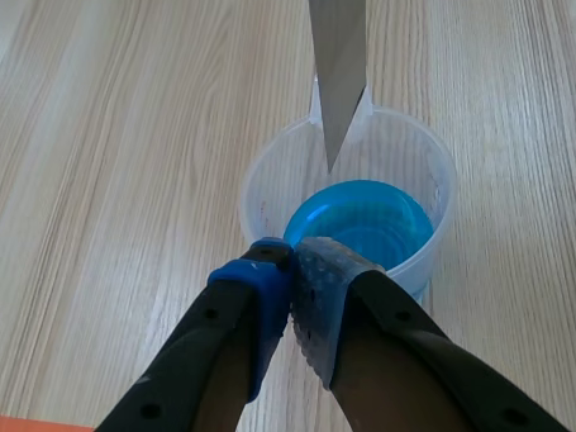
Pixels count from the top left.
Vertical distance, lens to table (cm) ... 27.3
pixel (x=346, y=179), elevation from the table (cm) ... 3.8
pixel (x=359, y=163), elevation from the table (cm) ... 5.3
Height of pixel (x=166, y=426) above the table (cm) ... 21.1
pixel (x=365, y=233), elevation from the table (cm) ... 2.5
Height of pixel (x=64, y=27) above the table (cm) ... 0.0
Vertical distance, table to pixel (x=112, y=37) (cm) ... 0.0
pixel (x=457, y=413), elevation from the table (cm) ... 19.6
